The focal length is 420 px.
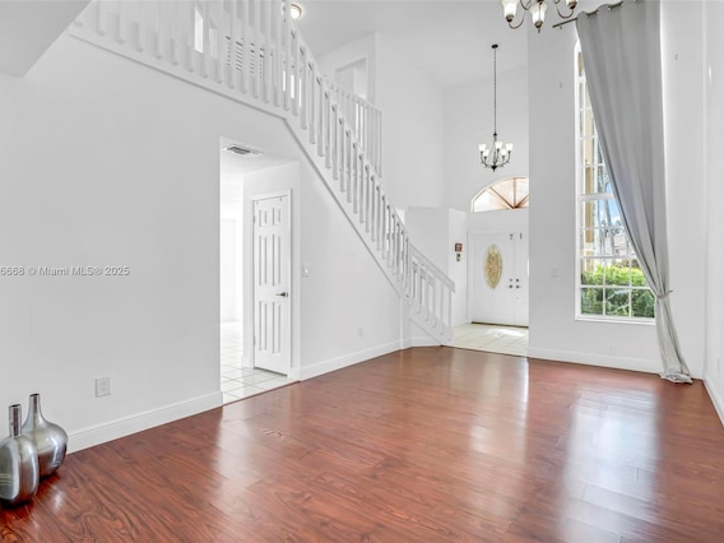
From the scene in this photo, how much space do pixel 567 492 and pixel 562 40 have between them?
528 cm

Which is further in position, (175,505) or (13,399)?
(13,399)

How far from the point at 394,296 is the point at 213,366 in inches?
115

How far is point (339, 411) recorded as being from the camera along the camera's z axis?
359 cm

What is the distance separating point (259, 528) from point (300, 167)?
3395 millimetres

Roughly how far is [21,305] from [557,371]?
4.88m

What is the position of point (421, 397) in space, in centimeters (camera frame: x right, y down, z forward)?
(56, 117, 394)

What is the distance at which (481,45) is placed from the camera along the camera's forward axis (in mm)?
7052

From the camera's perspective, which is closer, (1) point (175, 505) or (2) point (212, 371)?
(1) point (175, 505)

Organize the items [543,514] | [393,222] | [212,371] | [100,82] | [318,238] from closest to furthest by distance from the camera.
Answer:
[543,514], [100,82], [212,371], [318,238], [393,222]

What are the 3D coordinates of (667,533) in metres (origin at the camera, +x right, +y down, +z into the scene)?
(1.40, 1.20, 1.91)

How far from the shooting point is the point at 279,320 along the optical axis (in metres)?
4.72

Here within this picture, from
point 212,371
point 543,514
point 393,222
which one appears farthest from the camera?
point 393,222

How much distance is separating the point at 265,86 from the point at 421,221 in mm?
4501

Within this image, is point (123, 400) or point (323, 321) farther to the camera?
point (323, 321)

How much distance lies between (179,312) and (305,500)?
6.11 ft

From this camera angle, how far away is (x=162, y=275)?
331cm

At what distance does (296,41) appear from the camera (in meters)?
4.41

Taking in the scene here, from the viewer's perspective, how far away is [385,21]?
6336 mm

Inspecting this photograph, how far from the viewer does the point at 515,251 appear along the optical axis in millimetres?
8487

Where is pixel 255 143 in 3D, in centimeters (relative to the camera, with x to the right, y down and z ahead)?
(-99, -120, 400)

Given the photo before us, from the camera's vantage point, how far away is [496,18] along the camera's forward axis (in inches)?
245

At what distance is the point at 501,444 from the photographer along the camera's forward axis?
2879 mm
